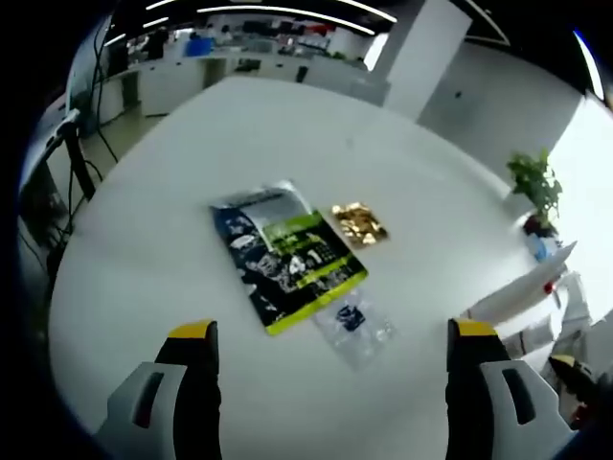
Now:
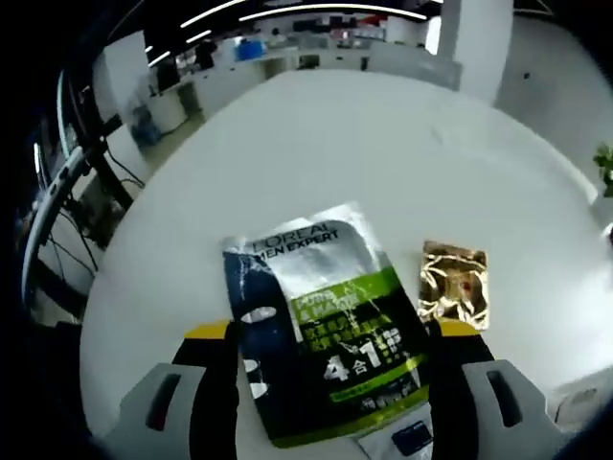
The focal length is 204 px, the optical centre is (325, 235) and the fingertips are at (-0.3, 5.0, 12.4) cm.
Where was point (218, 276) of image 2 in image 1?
[206, 221]
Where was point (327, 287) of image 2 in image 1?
[281, 222]
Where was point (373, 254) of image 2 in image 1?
[306, 206]
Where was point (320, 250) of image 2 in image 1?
[274, 204]
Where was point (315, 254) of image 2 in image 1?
[271, 206]
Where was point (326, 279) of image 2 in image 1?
[281, 218]
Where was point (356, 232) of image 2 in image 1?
[295, 195]
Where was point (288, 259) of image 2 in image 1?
[254, 208]
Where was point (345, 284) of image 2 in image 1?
[292, 220]
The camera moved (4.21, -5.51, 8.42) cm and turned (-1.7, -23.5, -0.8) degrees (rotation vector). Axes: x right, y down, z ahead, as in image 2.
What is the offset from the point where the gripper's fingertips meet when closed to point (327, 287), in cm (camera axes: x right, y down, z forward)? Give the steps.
In image 1: (281, 222)
Lens distortion: small
With the camera's turn undone = (281, 222) rotated by (1.7, 23.5, 0.8) degrees = (366, 216)
Parallax in y = 216 − 287 = -71 px
Pixels from centre = 216 − 235 = -19 px
Depth = (focal length × move down − pixels from centre × move ahead) ÷ parallax = (204 × (-5.51) − (-19) × 8.42) ÷ (-71) = (-1124.04 − (-159.98)) ÷ (-71) = -964.06 ÷ (-71) = 13.6 cm
Right of the camera = (x − centre x) × depth ÷ focal length = (327 − 325) × 13.6 ÷ 204 = 0.1 cm
Down from the camera = (y − centre y) × depth ÷ focal length = (287 − 235) × 13.6 ÷ 204 = 3.5 cm
Offset = (right, down, depth) − fingertips = (0.1, 3.5, 13.6) − (-0.3, 5.0, 12.4) = (0.4, -1.5, 1.2) cm
Between the fingers? maybe
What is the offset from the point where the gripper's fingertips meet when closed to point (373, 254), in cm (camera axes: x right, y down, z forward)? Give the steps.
In image 1: (306, 206)
Lens distortion: small
With the camera's turn undone = (306, 206) rotated by (1.7, 23.5, 0.8) degrees = (393, 198)
Parallax in y = 198 − 254 = -56 px
Pixels from centre = 198 − 235 = -37 px
Depth = (focal length × move down − pixels from centre × move ahead) ÷ parallax = (204 × (-5.51) − (-37) × 8.42) ÷ (-56) = (-1124.04 − (-311.54)) ÷ (-56) = -812.5 ÷ (-56) = 14.5 cm
Right of the camera = (x − centre x) × depth ÷ focal length = (373 − 325) × 14.5 ÷ 204 = 3.4 cm
Down from the camera = (y − centre y) × depth ÷ focal length = (254 − 235) × 14.5 ÷ 204 = 1.4 cm
Offset = (right, down, depth) − fingertips = (3.4, 1.4, 14.5) − (-0.3, 5.0, 12.4) = (3.7, -3.6, 2.1) cm
Between the fingers? no
